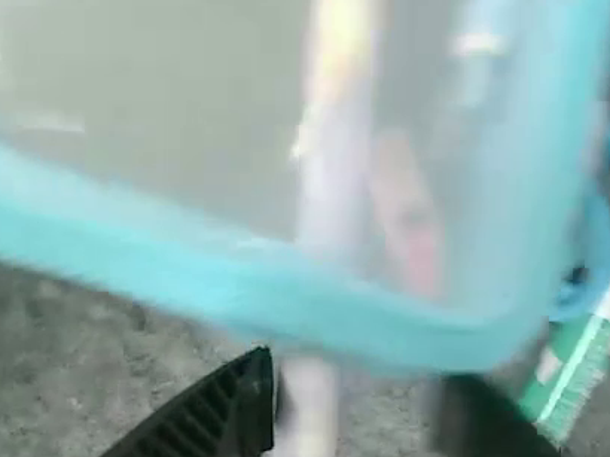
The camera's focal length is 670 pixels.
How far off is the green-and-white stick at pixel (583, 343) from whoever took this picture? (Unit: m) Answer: 0.209 meters
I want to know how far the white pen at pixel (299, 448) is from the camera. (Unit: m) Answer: 0.121 meters
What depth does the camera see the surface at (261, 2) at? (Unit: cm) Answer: 18.6 centimeters
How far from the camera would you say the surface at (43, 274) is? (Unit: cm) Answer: 22.8 centimeters
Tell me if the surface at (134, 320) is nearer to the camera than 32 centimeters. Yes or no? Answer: yes
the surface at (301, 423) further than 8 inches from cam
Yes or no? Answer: no
